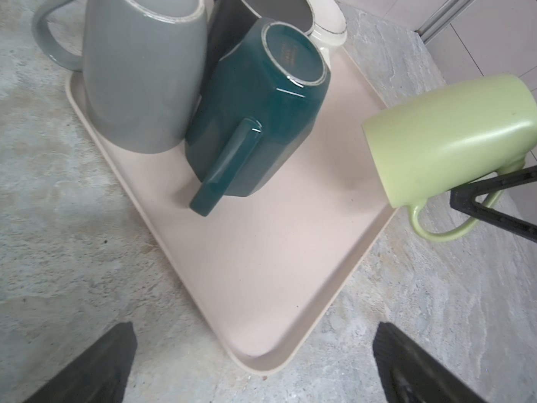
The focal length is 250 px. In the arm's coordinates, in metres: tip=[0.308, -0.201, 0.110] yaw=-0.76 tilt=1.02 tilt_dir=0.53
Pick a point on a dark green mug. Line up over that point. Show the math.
Dark green mug: at (265, 89)
Going straight down, the gripper lands at: (188, 338)
Error right in the image: about 0.004 m
Error up in the image: about 0.116 m
Image right, in the arm's axes = (cos(yaw), sin(yaw)) = (cos(-0.76), sin(-0.76)) = (0.725, -0.689)
Image up, in the arm's axes = (-sin(yaw), cos(yaw)) = (0.689, 0.725)
Move = error right * image right + error up * image up = 0.004 * (0.725, -0.689) + 0.116 * (0.689, 0.725) = (0.083, 0.081) m
New position = tip + move = (0.308, -0.201) + (0.083, 0.081) = (0.391, -0.120) m
Length of the move = sqrt(0.083^2 + 0.081^2) = 0.116 m
Lined up already (within 0.02 m)? 0.116 >= 0.02, so no
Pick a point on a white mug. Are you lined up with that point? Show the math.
White mug: at (329, 35)
Going straight down, the gripper lands at: (188, 338)
Error right in the image: about 0.089 m
Error up in the image: about 0.246 m
Image right, in the arm's axes = (cos(yaw), sin(yaw)) = (cos(-0.76), sin(-0.76)) = (0.725, -0.689)
Image up, in the arm's axes = (-sin(yaw), cos(yaw)) = (0.689, 0.725)
Move = error right * image right + error up * image up = 0.089 * (0.725, -0.689) + 0.246 * (0.689, 0.725) = (0.234, 0.117) m
New position = tip + move = (0.308, -0.201) + (0.234, 0.117) = (0.542, -0.084) m
Length of the move = sqrt(0.234^2 + 0.117^2) = 0.262 m
Lined up (within 0.02 m)? 0.262 >= 0.02, so no
